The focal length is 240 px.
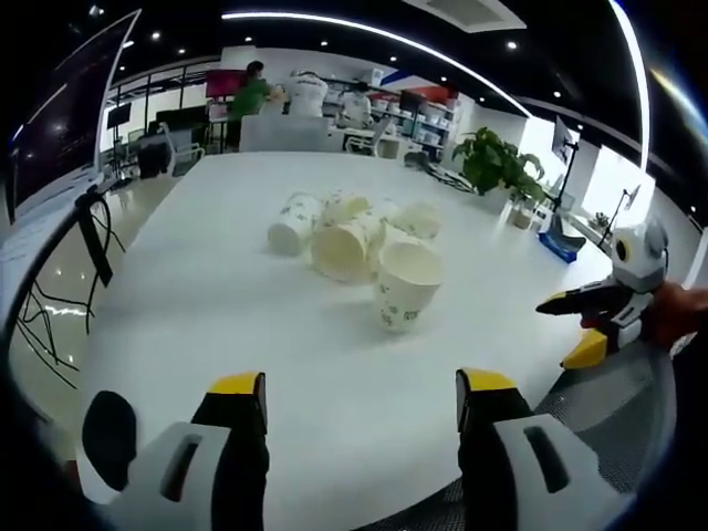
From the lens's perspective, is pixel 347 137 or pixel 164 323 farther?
pixel 347 137

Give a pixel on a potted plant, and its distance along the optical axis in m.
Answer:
(492,160), 0.646 m

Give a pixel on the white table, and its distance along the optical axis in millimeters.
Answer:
[222,309], 236 millimeters

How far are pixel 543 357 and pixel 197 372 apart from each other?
1.430ft

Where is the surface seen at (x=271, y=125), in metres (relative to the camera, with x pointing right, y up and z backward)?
(-0.414, 0.651, -0.906)

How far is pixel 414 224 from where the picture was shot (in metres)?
0.345

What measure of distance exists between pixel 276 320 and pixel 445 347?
0.196m

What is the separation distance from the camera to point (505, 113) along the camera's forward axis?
14.170 feet

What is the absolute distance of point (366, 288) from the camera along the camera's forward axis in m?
0.312

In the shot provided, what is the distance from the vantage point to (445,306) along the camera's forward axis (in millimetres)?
307

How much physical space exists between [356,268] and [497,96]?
653.5 centimetres

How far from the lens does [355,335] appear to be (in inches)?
9.69

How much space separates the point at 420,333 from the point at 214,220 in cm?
41.1

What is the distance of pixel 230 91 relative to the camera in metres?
1.765

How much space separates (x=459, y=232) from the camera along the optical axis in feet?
1.729

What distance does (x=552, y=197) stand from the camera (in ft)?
4.982

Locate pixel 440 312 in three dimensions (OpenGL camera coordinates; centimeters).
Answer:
(10.9, -6.5, -29.7)

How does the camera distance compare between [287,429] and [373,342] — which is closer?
[287,429]

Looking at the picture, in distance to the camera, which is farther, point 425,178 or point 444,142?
point 444,142
